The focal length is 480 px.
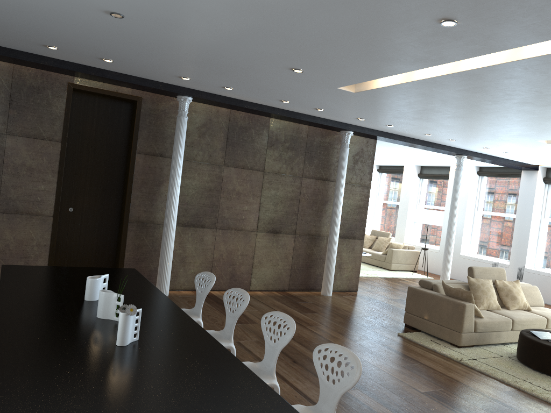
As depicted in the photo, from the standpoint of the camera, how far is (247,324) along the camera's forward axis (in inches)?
236

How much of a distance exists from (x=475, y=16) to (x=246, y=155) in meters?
4.91

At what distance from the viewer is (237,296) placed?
13.0ft

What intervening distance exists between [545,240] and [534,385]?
6.88 meters

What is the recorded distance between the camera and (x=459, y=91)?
16.7 ft

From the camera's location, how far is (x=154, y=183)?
23.0 feet

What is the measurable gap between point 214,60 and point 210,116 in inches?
91.7

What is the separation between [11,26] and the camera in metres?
4.72

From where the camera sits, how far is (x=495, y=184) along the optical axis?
1208 centimetres

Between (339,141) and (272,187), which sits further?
(339,141)

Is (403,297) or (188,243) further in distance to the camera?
(403,297)

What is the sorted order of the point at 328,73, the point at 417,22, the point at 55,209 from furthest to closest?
the point at 55,209 → the point at 328,73 → the point at 417,22

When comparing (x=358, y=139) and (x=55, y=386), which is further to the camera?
(x=358, y=139)

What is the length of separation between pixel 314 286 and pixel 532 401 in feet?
14.5

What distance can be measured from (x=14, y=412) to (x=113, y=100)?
5731 mm

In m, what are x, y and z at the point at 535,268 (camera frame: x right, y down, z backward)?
(5.95, 1.41, -10.94)

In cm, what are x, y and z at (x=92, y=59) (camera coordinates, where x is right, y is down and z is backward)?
(-220, -176, -572)

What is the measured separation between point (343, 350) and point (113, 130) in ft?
17.5

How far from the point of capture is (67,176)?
21.9ft

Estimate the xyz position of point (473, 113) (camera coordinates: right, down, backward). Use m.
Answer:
(2.55, -1.19, -6.13)

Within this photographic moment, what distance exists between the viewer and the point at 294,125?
8087mm

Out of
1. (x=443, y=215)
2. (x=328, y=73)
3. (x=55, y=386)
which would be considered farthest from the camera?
(x=443, y=215)

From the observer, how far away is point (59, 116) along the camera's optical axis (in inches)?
250
